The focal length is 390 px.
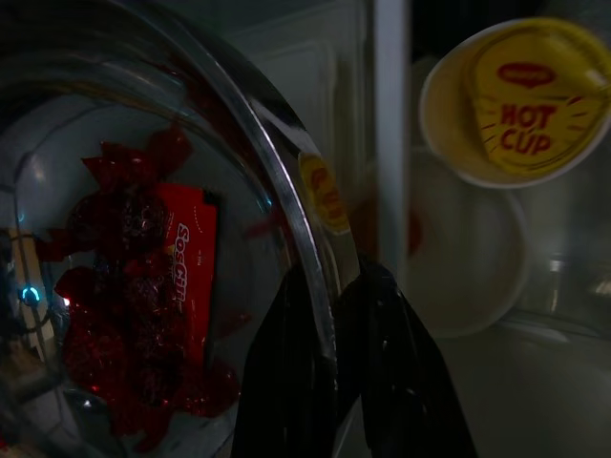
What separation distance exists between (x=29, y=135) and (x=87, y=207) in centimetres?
4.0

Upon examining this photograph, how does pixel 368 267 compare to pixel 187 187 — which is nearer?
pixel 368 267

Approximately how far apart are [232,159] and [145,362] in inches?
3.64

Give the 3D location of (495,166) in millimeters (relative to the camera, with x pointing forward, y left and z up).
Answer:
(224, -108, 35)

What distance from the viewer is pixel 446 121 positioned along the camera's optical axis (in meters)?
0.225

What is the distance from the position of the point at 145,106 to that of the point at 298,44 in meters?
0.204

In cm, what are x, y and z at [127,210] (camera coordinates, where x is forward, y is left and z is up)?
(15.4, 7.2, 0.7)

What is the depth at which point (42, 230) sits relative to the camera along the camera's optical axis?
0.178 m

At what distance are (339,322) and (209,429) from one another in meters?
0.110

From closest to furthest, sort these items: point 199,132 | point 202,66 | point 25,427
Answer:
point 202,66 < point 199,132 < point 25,427

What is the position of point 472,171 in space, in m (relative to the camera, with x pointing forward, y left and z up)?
(0.220, -0.093, 0.032)

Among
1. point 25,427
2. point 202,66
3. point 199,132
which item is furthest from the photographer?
point 25,427

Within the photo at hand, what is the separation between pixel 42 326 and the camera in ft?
0.597

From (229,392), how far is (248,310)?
0.035m

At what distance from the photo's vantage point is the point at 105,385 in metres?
0.167

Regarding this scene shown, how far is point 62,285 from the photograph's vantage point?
0.576 feet

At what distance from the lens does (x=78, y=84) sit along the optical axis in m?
0.139

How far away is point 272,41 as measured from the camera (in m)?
0.317

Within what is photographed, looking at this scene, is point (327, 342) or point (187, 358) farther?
point (187, 358)

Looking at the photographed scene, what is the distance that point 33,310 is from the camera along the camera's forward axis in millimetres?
182

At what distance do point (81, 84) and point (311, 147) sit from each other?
10.6 cm

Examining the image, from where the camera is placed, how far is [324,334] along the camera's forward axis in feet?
0.244
